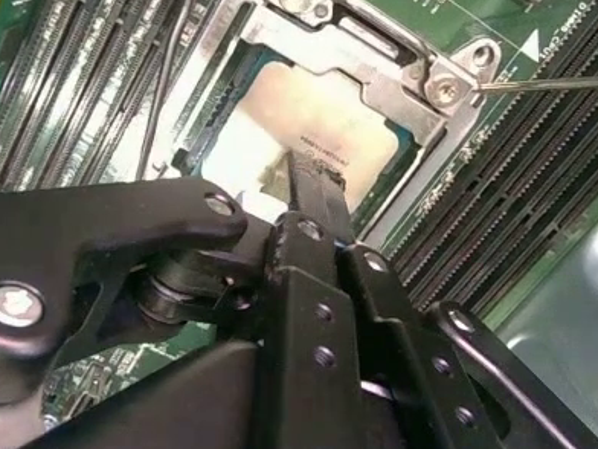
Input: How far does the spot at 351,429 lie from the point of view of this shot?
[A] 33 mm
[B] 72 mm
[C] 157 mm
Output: [B] 72 mm
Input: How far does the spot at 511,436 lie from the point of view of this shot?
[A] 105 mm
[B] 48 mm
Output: [A] 105 mm
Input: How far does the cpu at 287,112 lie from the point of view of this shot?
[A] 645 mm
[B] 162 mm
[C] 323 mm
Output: [B] 162 mm
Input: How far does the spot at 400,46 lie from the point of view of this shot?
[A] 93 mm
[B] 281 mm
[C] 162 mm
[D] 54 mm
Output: [C] 162 mm
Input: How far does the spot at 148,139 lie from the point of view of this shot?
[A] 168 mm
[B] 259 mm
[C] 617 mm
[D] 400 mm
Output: [A] 168 mm
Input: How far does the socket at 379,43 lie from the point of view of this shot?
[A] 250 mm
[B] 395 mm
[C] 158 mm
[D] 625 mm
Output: [C] 158 mm
